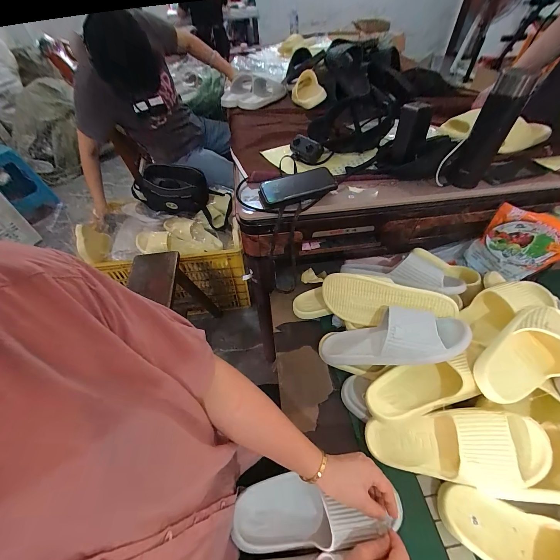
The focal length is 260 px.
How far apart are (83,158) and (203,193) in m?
0.542

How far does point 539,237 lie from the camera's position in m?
0.614

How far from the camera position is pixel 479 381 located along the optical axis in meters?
0.422

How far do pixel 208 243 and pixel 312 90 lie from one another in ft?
2.451

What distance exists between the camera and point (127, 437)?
0.223 m

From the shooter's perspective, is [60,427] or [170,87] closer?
[60,427]

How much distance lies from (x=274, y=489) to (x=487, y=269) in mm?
709

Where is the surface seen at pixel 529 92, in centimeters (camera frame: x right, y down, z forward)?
(46.2, -34.8, 48.9)

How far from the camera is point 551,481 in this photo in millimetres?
393

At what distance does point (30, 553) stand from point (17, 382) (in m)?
0.098

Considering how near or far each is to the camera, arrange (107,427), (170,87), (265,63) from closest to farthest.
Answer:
(107,427) → (170,87) → (265,63)

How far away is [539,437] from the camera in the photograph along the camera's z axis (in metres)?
0.384

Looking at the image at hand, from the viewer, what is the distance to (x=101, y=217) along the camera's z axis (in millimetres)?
1133

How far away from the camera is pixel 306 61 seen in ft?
3.545

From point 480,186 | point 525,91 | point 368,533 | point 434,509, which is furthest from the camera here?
point 480,186

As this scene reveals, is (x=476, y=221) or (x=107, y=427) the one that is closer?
(x=107, y=427)

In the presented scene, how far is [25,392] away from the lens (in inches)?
6.92

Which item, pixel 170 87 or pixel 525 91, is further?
pixel 170 87

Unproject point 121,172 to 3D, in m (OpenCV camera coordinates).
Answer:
(-1.384, -0.942, 2.308)

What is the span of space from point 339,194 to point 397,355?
0.357m

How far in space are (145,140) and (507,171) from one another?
141.9 centimetres

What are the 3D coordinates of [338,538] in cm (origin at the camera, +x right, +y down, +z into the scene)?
(8.3, 36.6, 37.4)

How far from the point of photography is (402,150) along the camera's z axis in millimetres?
665
